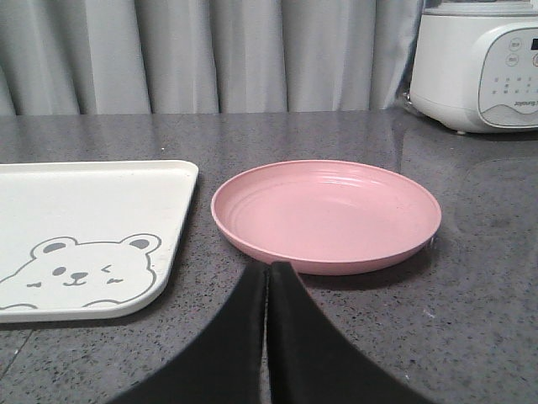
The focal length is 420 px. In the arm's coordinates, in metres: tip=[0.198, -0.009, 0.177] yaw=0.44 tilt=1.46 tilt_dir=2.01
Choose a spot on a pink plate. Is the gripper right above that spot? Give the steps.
Pink plate: pixel (328, 216)
Going straight down, the gripper lands: below the image
Offset right in the image ~ 0.056 m
Offset up in the image ~ 0.240 m
Image right, in the arm's axes = (cos(yaw), sin(yaw)) = (cos(0.44), sin(0.44)) = (0.905, 0.426)
Image up, in the arm's axes = (-sin(yaw), cos(yaw)) = (-0.426, 0.905)
Move = offset right * image right + offset up * image up = 0.056 * (0.905, 0.426) + 0.240 * (-0.426, 0.905) = (-0.052, 0.241) m
Goal = tip + move = (0.198, -0.009) + (-0.052, 0.241) = (0.146, 0.232) m
Distance to move = sqrt((-0.052)**2 + 0.241**2) = 0.247 m
Lined up (within 0.02 m)? 0.247 >= 0.02, so no
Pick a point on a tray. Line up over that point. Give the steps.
Tray: pixel (90, 231)
Going straight down, the gripper lands: below the image
Offset right in the image ~ -0.158 m
Offset up in the image ~ 0.225 m
Image right, in the arm's axes = (cos(yaw), sin(yaw)) = (cos(0.44), sin(0.44)) = (0.905, 0.426)
Image up, in the arm's axes = (-sin(yaw), cos(yaw)) = (-0.426, 0.905)
Move = offset right * image right + offset up * image up = -0.158 * (0.905, 0.426) + 0.225 * (-0.426, 0.905) = (-0.239, 0.136) m
Goal = tip + move = (0.198, -0.009) + (-0.239, 0.136) = (-0.041, 0.127) m
Distance to move = sqrt((-0.239)**2 + 0.136**2) = 0.275 m
Lined up to begin with (within 0.02 m)? 0.275 >= 0.02, so no
